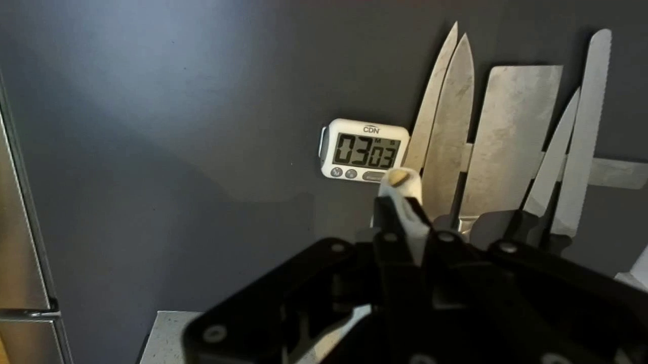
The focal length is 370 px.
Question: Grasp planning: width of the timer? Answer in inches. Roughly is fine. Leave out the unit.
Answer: 3

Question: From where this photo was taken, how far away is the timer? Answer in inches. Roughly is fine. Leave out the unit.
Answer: 14

